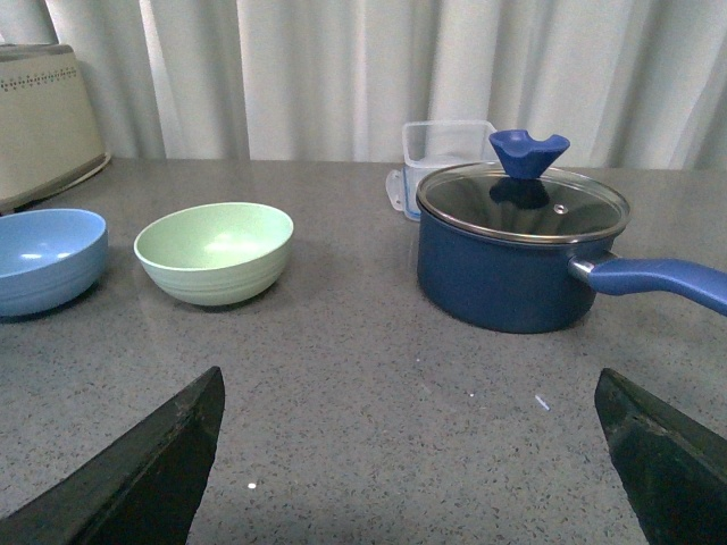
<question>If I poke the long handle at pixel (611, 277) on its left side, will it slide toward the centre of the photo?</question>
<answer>no</answer>
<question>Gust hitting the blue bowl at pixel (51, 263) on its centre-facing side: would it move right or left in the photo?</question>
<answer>left</answer>
